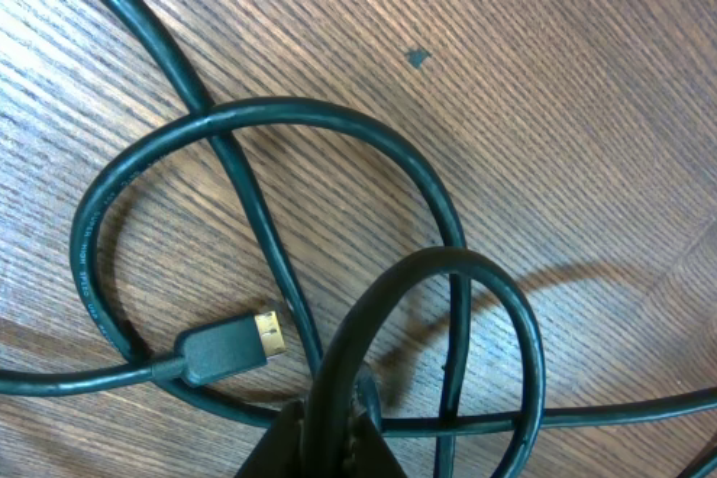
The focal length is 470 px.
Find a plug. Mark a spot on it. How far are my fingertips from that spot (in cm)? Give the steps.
Where the fingertips would meet: at (325, 428), depth ≈ 9.5 cm
Plug: at (223, 348), depth ≈ 12.3 cm
Ahead = object depth - fingertip depth = 12.3 - 9.5 = 2.8 cm
Right of the fingertips ≈ -2.7 cm
Down from the fingertips ≈ -1.1 cm
Distance = √(ahead² + right² + down²) = √(2.8² + (-2.7)² + (-1.1)²) = 4.0 cm
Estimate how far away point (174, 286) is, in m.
0.123
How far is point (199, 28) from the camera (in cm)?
10.5
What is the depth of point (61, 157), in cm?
10.7
